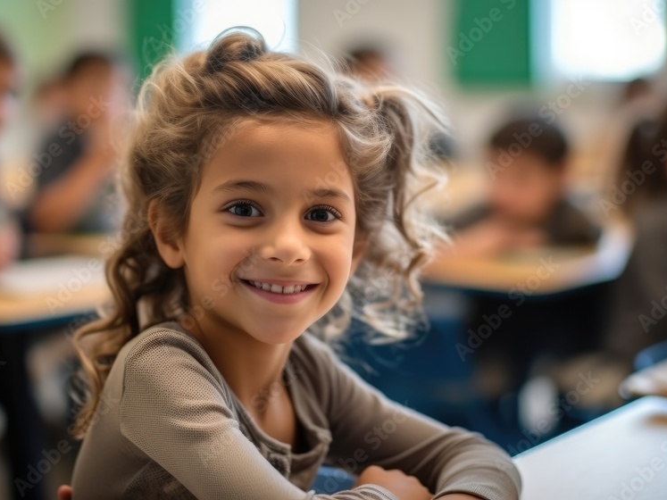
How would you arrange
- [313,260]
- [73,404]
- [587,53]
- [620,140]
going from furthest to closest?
1. [587,53]
2. [620,140]
3. [73,404]
4. [313,260]

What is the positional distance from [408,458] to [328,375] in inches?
6.1

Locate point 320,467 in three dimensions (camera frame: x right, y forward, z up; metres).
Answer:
(-0.02, 1.16, -0.29)

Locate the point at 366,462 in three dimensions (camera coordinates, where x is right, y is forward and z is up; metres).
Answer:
(0.05, 1.20, -0.30)

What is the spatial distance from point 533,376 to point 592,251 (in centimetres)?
48

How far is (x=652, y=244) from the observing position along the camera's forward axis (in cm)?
253

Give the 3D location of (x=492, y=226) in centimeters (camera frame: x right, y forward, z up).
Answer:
(59, 322, 9)

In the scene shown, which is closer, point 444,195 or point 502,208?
point 444,195

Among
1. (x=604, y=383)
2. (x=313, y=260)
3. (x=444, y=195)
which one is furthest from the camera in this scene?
(x=604, y=383)

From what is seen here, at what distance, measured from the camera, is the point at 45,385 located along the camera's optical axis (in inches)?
122

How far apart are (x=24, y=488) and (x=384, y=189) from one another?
1.71 m

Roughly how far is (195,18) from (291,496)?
7.24 m

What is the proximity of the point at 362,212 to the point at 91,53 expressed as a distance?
11.3 feet

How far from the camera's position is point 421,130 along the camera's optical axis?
122cm

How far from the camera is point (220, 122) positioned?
1.00 meters

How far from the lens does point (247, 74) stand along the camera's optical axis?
1.00 meters

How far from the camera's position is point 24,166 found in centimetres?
543

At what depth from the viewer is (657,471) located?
106 centimetres

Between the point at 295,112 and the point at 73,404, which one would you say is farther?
the point at 73,404

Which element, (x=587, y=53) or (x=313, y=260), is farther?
(x=587, y=53)

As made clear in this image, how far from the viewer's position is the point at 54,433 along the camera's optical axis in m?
2.69

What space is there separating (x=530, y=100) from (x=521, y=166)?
345 centimetres

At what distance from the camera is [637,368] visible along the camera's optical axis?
5.27 ft
